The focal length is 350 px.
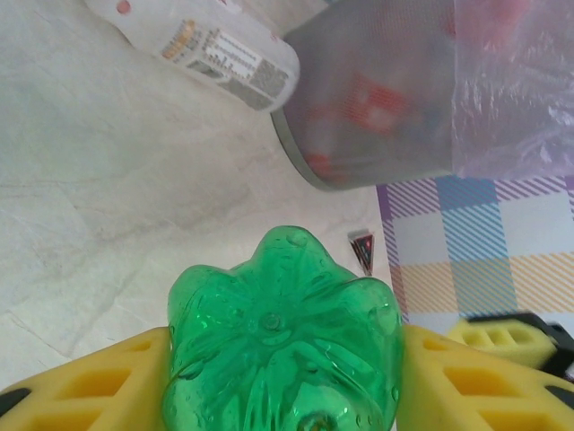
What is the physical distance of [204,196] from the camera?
301 millimetres

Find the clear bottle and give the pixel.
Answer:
(215,49)

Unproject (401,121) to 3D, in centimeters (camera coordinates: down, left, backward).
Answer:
(-8.5, -10.6, -31.3)

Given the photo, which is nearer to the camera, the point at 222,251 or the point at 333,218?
the point at 222,251

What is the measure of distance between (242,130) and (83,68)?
15.0 cm

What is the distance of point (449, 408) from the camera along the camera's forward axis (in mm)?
62

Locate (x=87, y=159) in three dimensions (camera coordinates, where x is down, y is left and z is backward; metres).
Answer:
(-0.038, 0.128, -0.229)

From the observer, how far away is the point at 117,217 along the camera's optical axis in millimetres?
238

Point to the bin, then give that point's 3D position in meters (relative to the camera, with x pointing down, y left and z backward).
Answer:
(377,98), at (-0.107, -0.086, -0.318)

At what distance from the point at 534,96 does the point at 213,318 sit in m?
0.272

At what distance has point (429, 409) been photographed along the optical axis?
70mm

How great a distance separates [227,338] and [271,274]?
17mm

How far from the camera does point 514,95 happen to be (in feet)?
0.803

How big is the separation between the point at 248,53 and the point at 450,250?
0.493 meters

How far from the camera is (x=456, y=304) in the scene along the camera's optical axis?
1.969 ft

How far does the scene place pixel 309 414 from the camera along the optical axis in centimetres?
6.9

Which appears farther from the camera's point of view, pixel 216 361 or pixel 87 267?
pixel 87 267

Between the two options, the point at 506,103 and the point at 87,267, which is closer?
the point at 87,267

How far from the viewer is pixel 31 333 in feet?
0.627

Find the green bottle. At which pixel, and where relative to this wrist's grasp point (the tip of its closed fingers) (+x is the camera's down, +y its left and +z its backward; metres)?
[282, 332], offset (-0.010, 0.001, 0.016)
